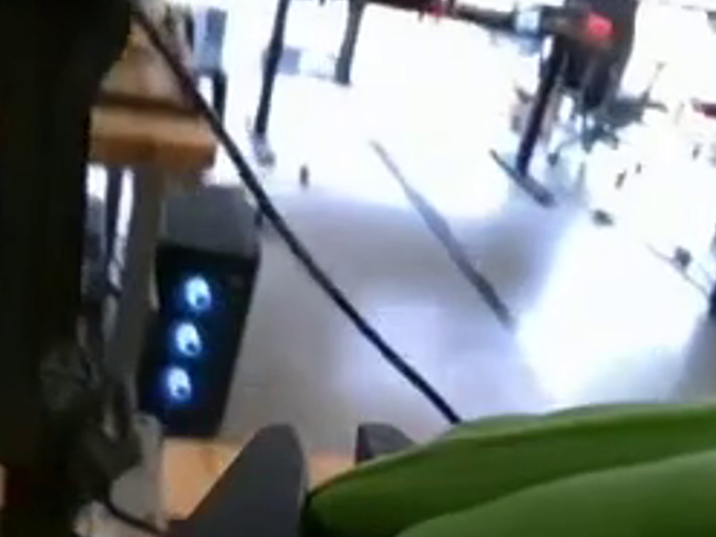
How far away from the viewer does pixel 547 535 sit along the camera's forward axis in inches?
3.08

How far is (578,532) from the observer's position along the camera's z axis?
78 mm

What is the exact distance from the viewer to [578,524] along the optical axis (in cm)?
7.8

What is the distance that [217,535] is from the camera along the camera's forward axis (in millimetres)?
74

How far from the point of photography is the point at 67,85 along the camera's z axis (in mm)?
423
